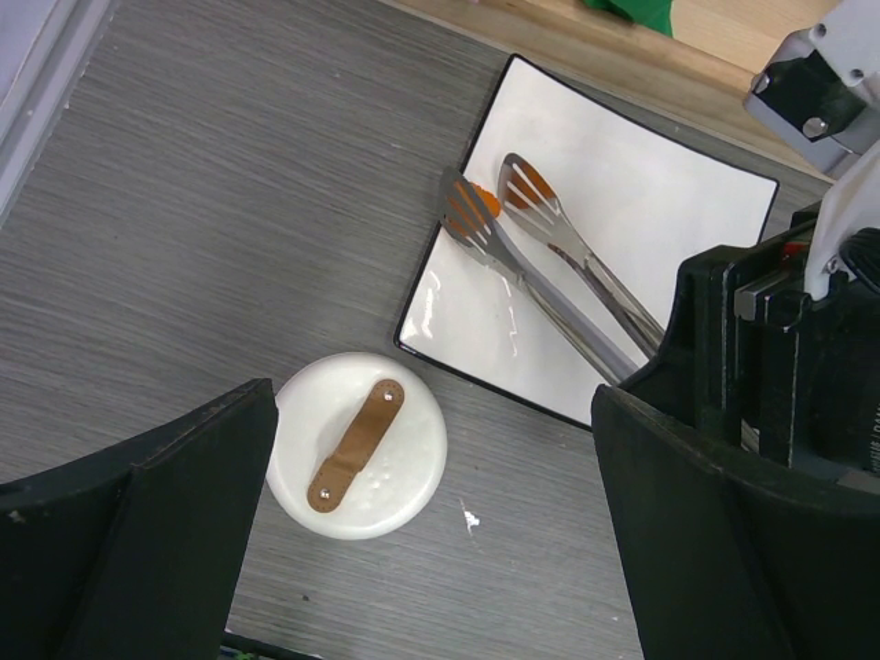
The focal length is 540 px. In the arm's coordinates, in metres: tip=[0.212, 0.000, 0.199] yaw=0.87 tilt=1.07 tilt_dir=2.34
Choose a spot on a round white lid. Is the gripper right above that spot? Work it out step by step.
Round white lid: pixel (358, 444)
Going straight down, the gripper lands at: (384, 409)
Offset right in the image ~ -0.014 m
Offset up in the image ~ -0.019 m
Image right, in the arm's axes = (cos(yaw), sin(yaw)) = (cos(0.87), sin(0.87)) = (0.645, 0.764)
Image up, in the arm's axes = (-sin(yaw), cos(yaw)) = (-0.764, 0.645)
Move = offset right * image right + offset up * image up = -0.014 * (0.645, 0.764) + (-0.019) * (-0.764, 0.645) = (0.005, -0.023) m
Goal = tip + move = (0.212, 0.000) + (0.005, -0.023) = (0.217, -0.023) m
Distance to move = sqrt(0.005**2 + (-0.023)**2) = 0.024 m
Lined up (within 0.02 m)? 0.024 >= 0.02, so no
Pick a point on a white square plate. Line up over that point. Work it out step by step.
White square plate: pixel (662, 193)
Going straight down, the gripper lands at: (384, 409)
Offset right in the image ~ 0.189 m
Offset up in the image ~ 0.153 m
Image right, in the arm's axes = (cos(yaw), sin(yaw)) = (cos(0.87), sin(0.87)) = (0.645, 0.764)
Image up, in the arm's axes = (-sin(yaw), cos(yaw)) = (-0.764, 0.645)
Move = offset right * image right + offset up * image up = 0.189 * (0.645, 0.764) + 0.153 * (-0.764, 0.645) = (0.005, 0.243) m
Goal = tip + move = (0.212, 0.000) + (0.005, 0.243) = (0.217, 0.243) m
Distance to move = sqrt(0.005**2 + 0.243**2) = 0.243 m
Lined up before the move (within 0.02 m)? 0.243 >= 0.02, so no
